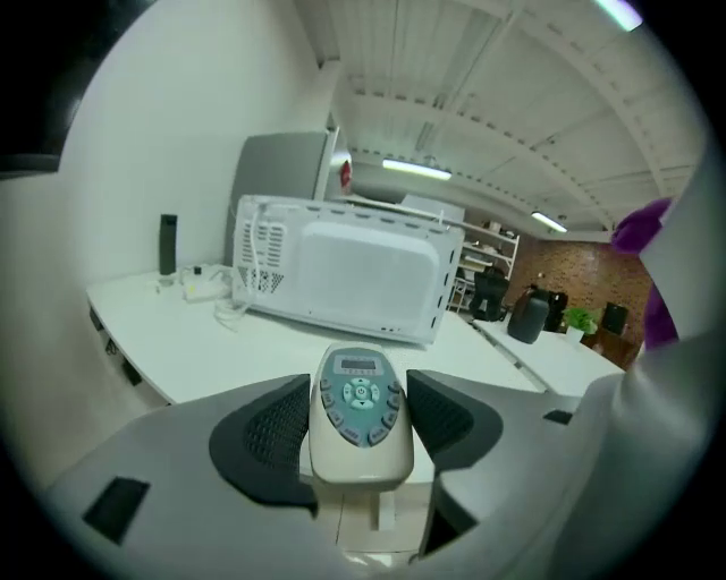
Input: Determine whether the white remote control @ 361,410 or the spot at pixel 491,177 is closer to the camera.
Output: white remote control @ 361,410
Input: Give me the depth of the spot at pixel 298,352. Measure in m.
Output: 0.27
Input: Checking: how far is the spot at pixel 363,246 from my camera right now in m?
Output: 0.28
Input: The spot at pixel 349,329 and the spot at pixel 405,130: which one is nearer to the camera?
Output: spot at pixel 349,329
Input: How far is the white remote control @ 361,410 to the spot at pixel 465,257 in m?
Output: 3.86
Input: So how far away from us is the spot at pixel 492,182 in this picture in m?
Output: 2.78
